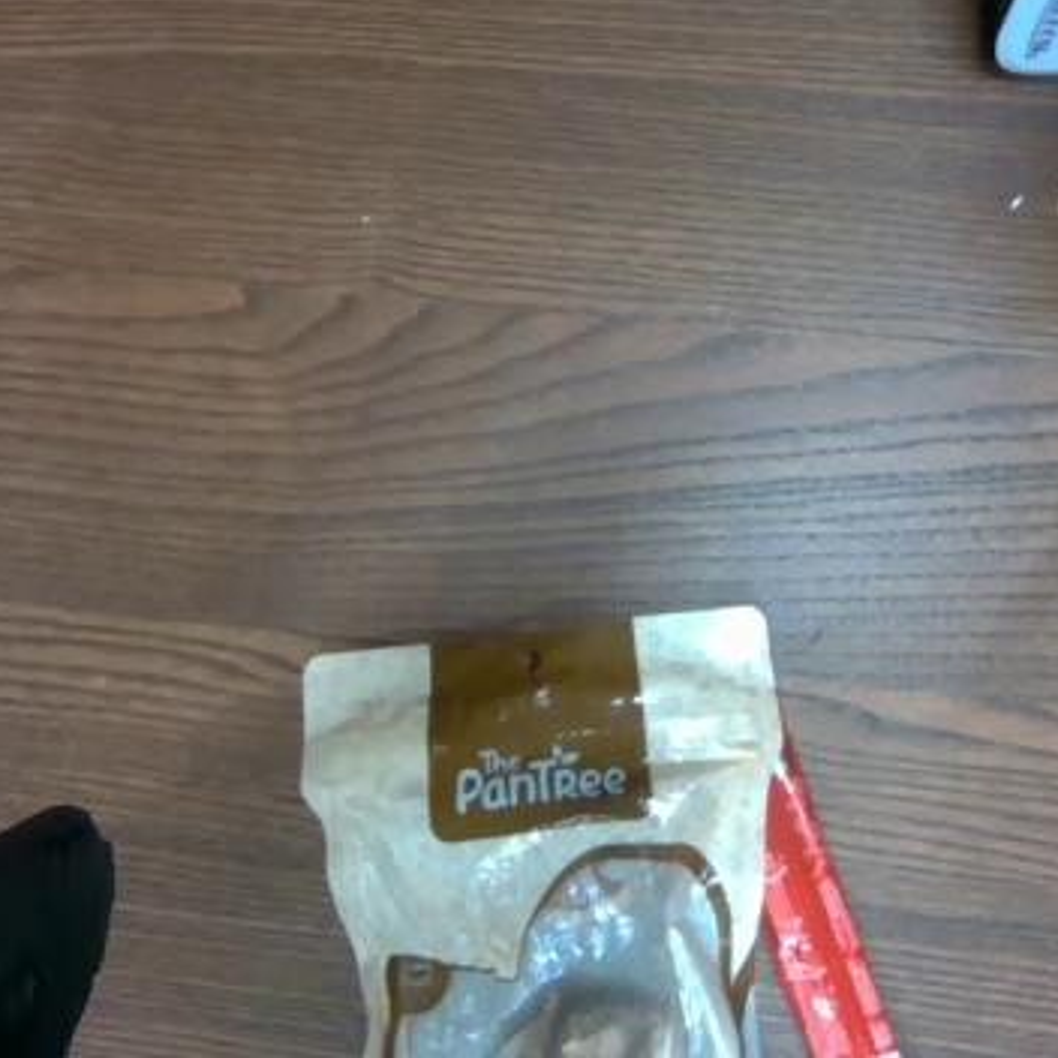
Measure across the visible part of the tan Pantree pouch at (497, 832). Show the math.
True size ≈ 14.1 cm
Edge pixels: (326, 832), (761, 832)
Size in pixels = 761 − 326 = 435 px
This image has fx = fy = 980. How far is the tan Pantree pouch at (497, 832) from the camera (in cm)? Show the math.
Distance = focal length × true size ÷ size in pixels = 980 × 14.1 ÷ 435 = 31.8 cm
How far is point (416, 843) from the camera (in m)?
0.304
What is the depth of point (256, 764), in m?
0.334
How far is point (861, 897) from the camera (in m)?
0.326
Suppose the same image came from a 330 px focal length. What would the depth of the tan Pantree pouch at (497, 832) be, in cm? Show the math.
Distance = focal length × true size ÷ size in pixels = 330 × 14.1 ÷ 435 = 10.7 cm
